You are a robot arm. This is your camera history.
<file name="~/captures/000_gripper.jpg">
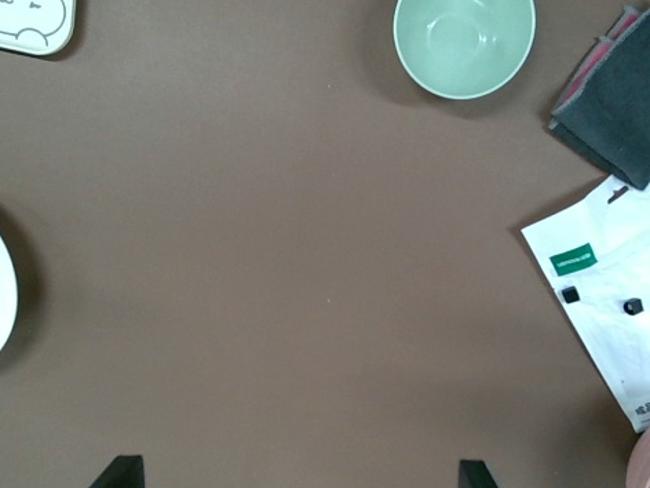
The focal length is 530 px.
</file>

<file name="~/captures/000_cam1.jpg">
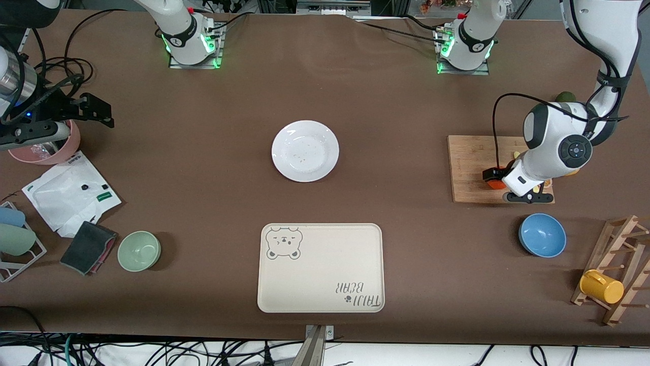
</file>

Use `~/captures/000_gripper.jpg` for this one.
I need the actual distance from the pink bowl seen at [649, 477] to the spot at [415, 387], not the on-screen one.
9.3 inches

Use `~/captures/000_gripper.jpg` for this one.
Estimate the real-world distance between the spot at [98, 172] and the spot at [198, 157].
4.2 inches

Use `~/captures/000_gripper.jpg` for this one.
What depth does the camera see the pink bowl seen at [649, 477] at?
18.8 inches

